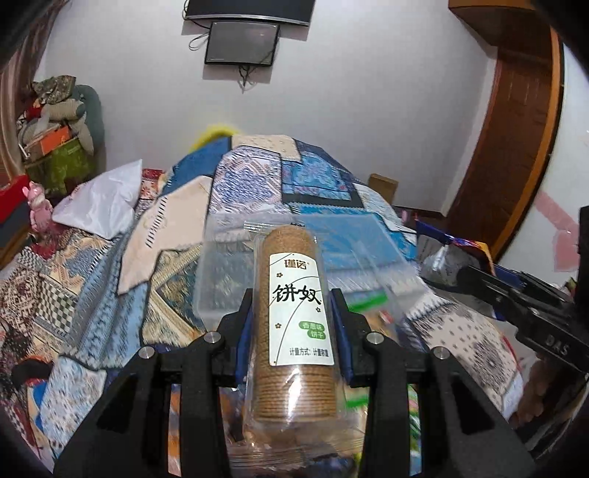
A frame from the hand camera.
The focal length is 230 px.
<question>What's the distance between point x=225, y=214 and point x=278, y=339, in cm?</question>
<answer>Looks like 38.0 cm.</answer>
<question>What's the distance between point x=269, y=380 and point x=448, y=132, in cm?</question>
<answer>Looks like 214.4 cm.</answer>
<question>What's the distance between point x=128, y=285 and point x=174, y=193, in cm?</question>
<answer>Looks like 23.2 cm.</answer>
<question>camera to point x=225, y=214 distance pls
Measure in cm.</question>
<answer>About 42.9 cm.</answer>
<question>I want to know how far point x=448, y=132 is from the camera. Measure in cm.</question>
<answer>Approximately 146.2 cm.</answer>
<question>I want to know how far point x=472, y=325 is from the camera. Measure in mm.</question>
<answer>The camera is 255 mm from point x=472, y=325.</answer>
